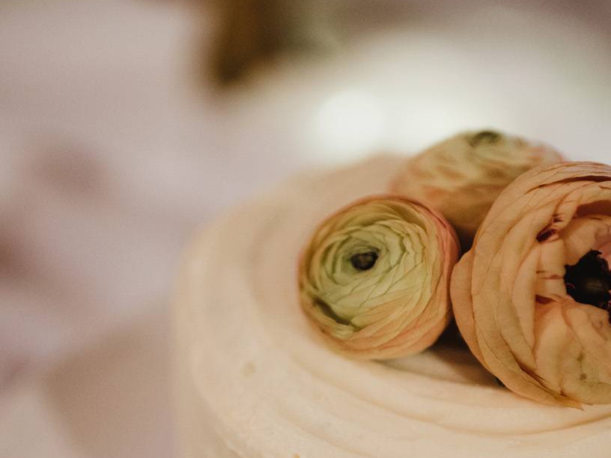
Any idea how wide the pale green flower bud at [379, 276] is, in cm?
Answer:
3.9 centimeters
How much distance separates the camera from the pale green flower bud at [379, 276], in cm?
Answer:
28.1 centimeters
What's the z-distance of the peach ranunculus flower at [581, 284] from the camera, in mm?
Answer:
269 millimeters
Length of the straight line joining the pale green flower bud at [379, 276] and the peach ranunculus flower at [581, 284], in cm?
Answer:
4.9 centimeters
